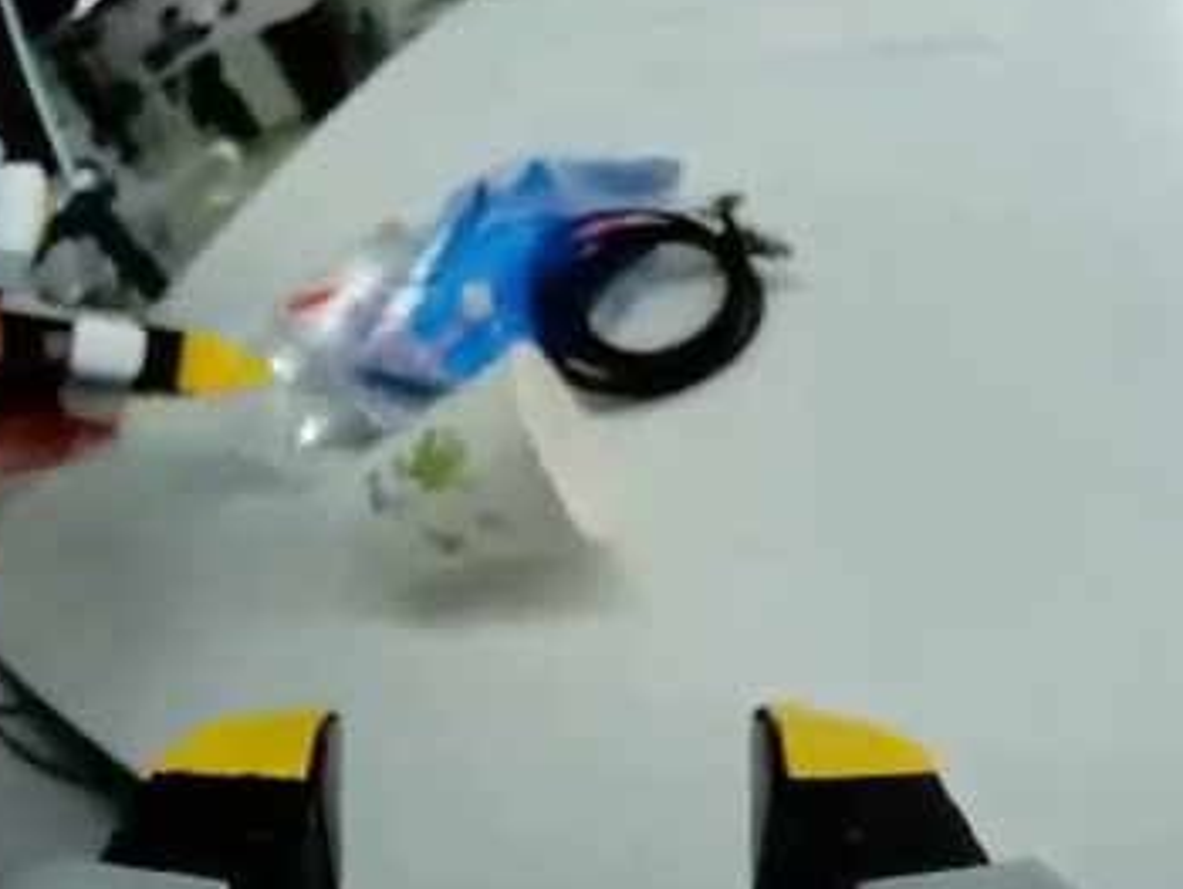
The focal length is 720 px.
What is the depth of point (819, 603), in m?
0.204
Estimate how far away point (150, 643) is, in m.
0.315
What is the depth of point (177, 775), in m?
0.078
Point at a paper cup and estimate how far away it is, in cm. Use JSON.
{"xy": [485, 481], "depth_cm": 22.6}
